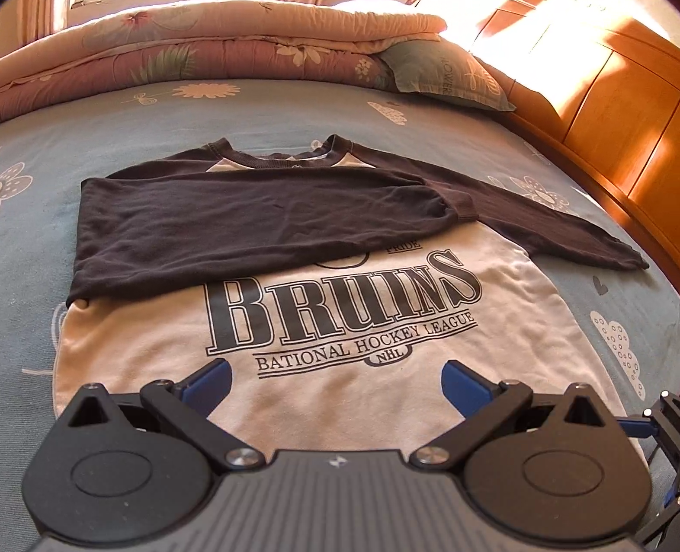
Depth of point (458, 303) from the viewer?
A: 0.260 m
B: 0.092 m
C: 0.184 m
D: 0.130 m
A: 0.260 m
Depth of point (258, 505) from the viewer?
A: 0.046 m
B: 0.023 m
A: 0.046 m
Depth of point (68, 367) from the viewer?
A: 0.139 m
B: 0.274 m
A: 0.139 m
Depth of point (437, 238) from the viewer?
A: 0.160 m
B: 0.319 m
B: 0.319 m
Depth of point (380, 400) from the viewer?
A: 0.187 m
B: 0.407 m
A: 0.187 m
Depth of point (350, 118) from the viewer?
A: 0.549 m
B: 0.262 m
A: 0.549 m
